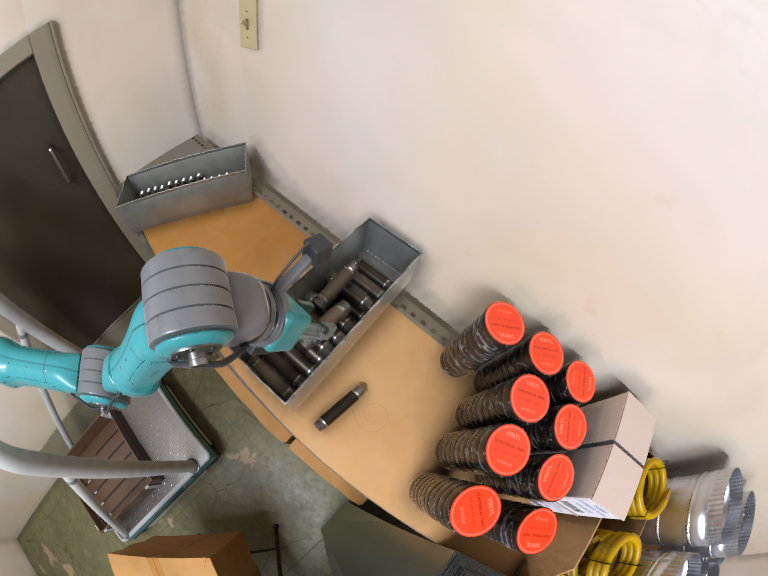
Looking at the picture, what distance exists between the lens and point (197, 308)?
17.0 cm

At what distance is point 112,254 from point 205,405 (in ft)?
3.078

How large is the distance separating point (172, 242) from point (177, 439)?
103.7 centimetres

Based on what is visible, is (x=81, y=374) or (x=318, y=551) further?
(x=318, y=551)

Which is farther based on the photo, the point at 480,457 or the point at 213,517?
the point at 213,517

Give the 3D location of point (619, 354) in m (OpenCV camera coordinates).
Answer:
(0.372, 0.105, 0.359)

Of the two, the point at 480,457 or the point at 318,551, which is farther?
the point at 318,551

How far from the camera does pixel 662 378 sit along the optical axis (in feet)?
1.025

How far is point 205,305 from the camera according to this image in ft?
0.577

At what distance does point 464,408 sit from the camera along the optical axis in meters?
0.454

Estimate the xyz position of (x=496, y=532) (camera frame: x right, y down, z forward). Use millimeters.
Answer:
(147, 320, 277)

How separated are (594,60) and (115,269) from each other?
56.81 inches

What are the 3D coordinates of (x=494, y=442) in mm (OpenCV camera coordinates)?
(129, 180, 299)

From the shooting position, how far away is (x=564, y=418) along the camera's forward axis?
0.322m

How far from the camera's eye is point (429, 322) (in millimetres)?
576

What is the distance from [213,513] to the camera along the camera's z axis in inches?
41.17

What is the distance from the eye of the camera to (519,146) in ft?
0.957

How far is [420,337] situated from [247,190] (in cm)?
50.8

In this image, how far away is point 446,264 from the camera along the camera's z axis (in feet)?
1.684

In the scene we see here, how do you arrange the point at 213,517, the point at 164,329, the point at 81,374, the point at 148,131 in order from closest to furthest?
the point at 164,329
the point at 81,374
the point at 148,131
the point at 213,517

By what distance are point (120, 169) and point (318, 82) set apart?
2.614 ft

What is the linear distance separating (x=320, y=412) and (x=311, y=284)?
22.2 centimetres

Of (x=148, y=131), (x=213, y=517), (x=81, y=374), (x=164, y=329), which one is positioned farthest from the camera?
(x=213, y=517)
